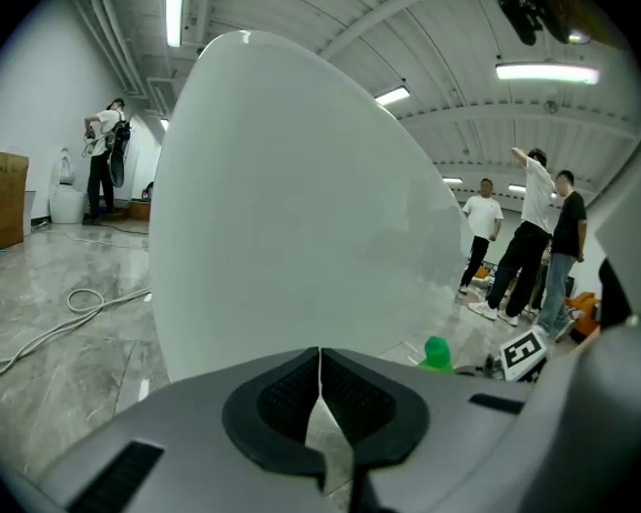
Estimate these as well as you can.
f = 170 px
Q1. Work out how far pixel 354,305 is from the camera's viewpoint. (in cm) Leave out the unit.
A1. 32.3

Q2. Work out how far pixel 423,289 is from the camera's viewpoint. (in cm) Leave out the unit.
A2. 51.9

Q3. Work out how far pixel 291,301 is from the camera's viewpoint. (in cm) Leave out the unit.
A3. 23.6

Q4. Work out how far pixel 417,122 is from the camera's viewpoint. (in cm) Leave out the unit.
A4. 242.3

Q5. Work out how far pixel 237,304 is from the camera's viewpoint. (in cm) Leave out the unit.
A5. 19.3

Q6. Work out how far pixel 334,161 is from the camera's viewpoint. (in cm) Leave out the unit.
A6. 21.2

